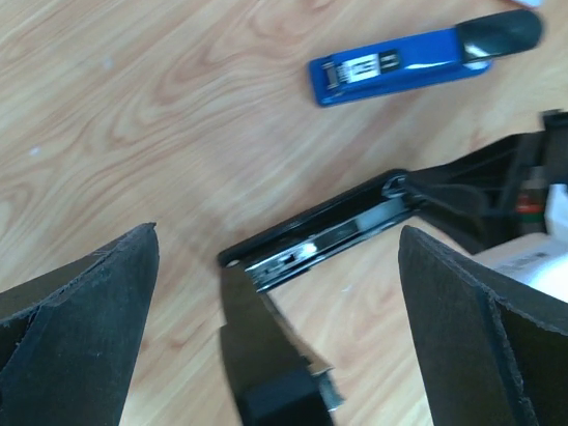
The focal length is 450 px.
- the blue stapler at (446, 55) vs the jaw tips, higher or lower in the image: higher
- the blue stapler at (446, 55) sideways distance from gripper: right 103 mm
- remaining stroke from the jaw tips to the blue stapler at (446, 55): 156 mm
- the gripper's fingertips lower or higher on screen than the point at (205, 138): lower
